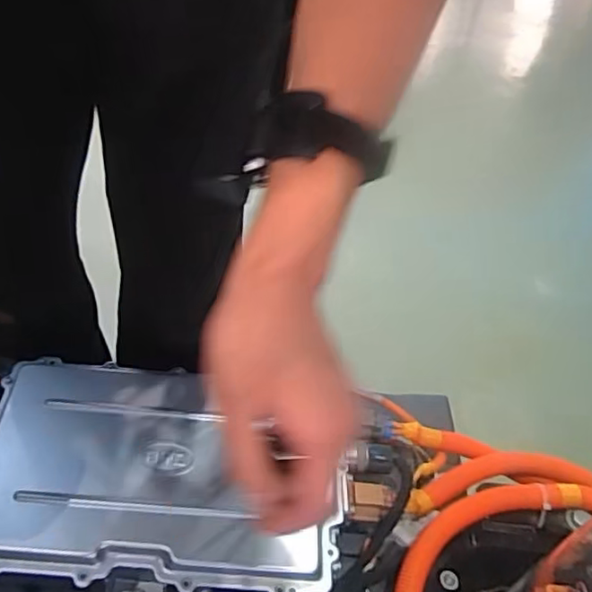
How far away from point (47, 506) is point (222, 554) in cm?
15.0

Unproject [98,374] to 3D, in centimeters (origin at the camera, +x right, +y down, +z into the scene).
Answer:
(-20.1, 7.9, 57.5)

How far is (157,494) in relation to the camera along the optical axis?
1.631 feet

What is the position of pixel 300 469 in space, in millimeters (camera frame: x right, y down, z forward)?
(0, 80, 271)

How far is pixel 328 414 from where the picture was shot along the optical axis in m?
0.274

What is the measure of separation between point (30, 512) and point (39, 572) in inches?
1.86

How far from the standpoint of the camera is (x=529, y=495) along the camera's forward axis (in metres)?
0.563

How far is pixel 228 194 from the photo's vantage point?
48.4 cm

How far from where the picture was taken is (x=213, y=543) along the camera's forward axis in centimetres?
47.8

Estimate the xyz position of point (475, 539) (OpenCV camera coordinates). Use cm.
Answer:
(15.7, 22.0, 54.7)

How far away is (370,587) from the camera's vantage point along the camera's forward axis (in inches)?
21.49

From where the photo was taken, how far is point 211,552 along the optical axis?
0.474 metres

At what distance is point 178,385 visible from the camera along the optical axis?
1.865ft

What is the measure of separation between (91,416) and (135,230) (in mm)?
180

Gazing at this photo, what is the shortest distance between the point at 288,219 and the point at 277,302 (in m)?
0.043

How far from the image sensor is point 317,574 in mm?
484

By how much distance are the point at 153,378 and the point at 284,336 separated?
32.9 centimetres

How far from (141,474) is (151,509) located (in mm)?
34
